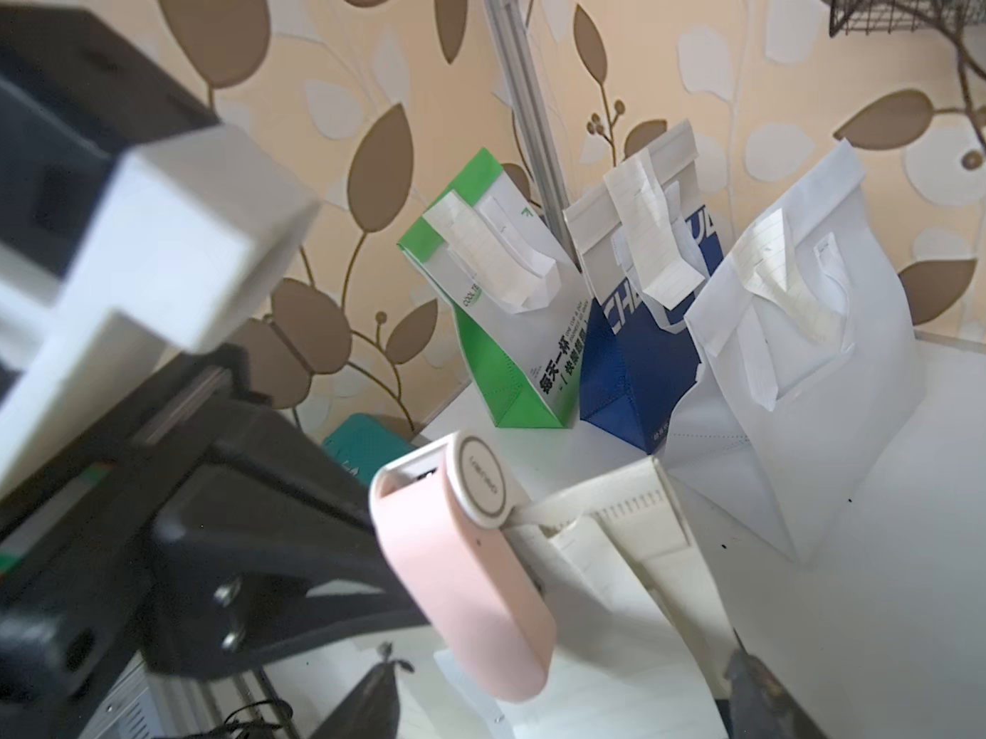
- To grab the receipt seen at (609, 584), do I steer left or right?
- right
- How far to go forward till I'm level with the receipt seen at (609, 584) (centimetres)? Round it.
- 4 centimetres
